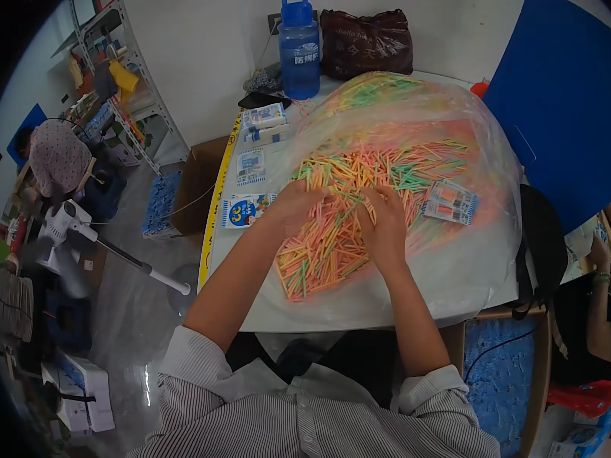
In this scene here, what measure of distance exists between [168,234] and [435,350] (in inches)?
48.78

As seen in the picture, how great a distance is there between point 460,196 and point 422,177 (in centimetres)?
10.1

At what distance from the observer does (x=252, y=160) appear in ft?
1.73

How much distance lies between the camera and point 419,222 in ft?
1.36

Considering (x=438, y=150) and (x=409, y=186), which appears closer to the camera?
(x=409, y=186)

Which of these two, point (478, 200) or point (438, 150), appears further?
point (438, 150)

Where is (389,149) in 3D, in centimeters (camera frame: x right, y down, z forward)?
(18.7, -18.4, 48.7)

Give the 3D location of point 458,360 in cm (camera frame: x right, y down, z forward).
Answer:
(33.8, 29.9, 38.1)

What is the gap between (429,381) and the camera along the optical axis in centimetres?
22.9

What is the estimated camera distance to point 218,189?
499 mm

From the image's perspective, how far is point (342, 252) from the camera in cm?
39.6

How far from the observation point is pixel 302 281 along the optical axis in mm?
378

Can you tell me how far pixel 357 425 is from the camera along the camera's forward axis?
0.746 feet

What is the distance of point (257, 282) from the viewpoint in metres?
0.30

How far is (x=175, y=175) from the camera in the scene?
1.18 metres

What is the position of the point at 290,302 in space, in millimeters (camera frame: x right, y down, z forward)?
(-26, 118, 368)

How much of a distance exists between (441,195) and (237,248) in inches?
15.70

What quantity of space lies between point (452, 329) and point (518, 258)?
225mm

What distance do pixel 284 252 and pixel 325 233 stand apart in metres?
0.08

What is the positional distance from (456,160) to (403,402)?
564mm
